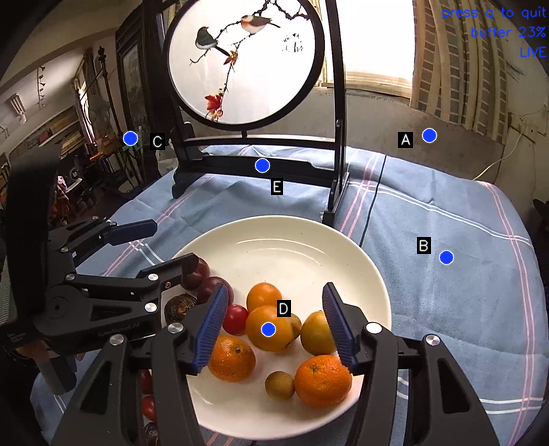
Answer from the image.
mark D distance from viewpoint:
14.9 cm
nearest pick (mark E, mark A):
mark E
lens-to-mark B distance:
22.9 cm
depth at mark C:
145.5 cm
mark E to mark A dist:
81.3 cm
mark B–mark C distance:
219.6 cm
